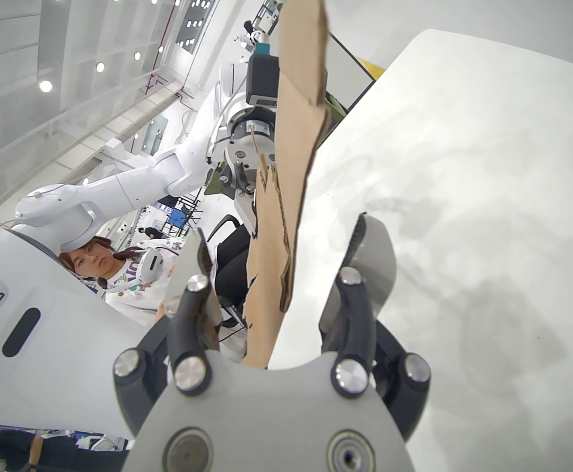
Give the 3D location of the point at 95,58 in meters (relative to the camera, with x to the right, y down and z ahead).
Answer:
(-3.632, -3.109, 3.711)

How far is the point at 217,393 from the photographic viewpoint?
0.05m

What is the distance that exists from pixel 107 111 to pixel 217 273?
19.325 feet

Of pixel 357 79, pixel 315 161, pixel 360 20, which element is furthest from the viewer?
pixel 360 20

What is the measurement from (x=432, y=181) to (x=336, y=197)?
0.19m

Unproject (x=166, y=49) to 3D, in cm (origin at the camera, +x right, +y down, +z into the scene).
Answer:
(-290.1, -420.7, 497.9)

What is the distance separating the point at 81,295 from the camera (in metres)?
0.35

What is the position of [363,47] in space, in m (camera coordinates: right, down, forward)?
(0.718, -1.563, 1.849)

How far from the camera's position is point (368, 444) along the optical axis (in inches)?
1.69

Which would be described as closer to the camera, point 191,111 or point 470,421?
point 470,421

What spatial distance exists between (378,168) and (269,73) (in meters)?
0.28

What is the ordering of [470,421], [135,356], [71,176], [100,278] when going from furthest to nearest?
1. [71,176]
2. [100,278]
3. [470,421]
4. [135,356]

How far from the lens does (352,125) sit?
491 mm

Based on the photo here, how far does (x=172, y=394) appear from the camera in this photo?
50 mm

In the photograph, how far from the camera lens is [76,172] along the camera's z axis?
3.96 metres

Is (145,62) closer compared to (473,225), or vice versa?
(473,225)

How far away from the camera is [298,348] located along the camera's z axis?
0.37 meters

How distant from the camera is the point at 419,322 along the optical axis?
22.7 centimetres

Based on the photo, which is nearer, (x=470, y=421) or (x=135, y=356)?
(x=135, y=356)

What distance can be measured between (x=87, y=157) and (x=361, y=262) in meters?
5.85

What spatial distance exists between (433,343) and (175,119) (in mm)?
6503

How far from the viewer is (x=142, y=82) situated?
505.4cm

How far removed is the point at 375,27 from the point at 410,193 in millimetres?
2369
